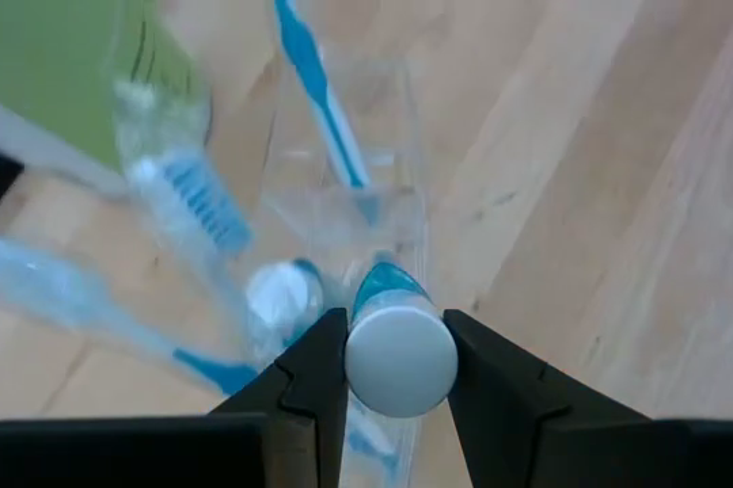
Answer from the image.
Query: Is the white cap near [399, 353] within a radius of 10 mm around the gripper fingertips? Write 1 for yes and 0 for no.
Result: 0
